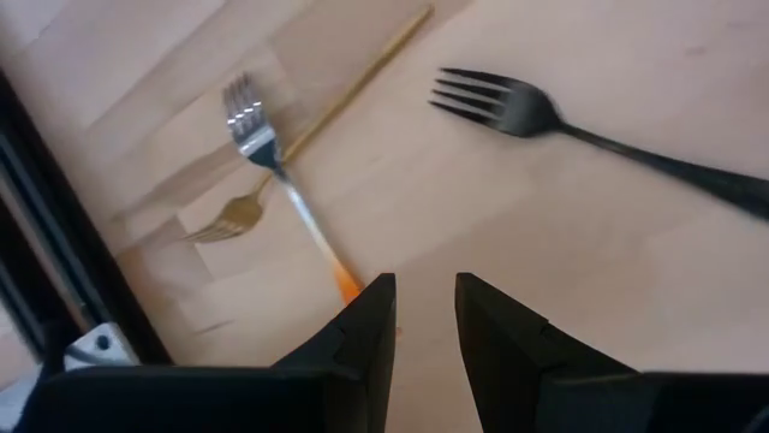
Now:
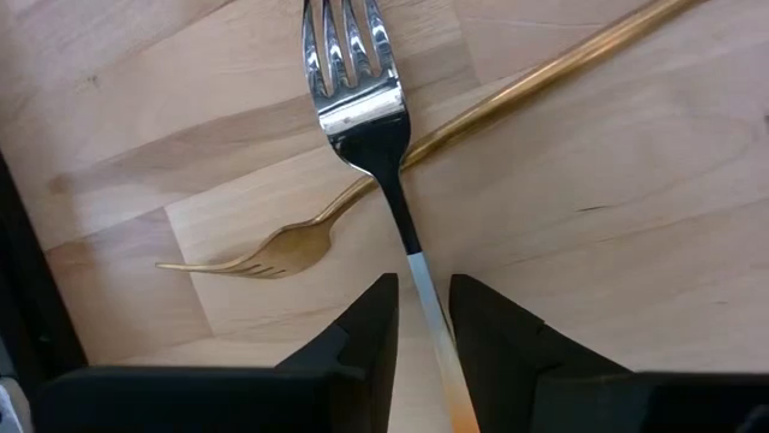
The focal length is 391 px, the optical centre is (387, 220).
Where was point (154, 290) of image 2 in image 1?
[177, 262]
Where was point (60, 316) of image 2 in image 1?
[128, 291]
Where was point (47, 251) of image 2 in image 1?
[116, 257]
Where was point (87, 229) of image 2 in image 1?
[136, 238]
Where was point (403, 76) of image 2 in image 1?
[276, 120]
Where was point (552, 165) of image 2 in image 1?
[350, 144]
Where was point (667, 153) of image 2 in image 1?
[395, 127]
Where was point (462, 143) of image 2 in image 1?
[309, 144]
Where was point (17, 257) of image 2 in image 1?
[102, 260]
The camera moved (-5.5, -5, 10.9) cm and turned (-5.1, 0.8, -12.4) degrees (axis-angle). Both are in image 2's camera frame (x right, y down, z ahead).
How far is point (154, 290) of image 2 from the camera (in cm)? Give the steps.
In image 1: (177, 262)
Lens distortion: small
With the camera's turn undone = (177, 262) rotated by (5.1, -0.8, 12.4) degrees = (170, 181)
Disparity in y = 181 - 290 = -109 px
Pixels from centre = 181 - 220 = -39 px
Depth = (focal length * move down - pixels from centre * move ahead) / disparity = (391 * (-5) - (-39) * 10.9) / (-109) = (-1955 - (-425.1)) / (-109) = -1529.9 / (-109) = 14.0 cm
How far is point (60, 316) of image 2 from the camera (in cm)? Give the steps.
In image 1: (128, 291)
Lens distortion: small
With the camera's turn undone = (128, 291) rotated by (5.1, -0.8, 12.4) degrees = (116, 199)
Disparity in y = 199 - 316 = -117 px
Pixels from centre = 199 - 220 = -21 px
Depth = (focal length * move down - pixels from centre * move ahead) / disparity = (391 * (-5) - (-21) * 10.9) / (-117) = (-1955 - (-228.9)) / (-117) = -1726.1 / (-117) = 14.8 cm
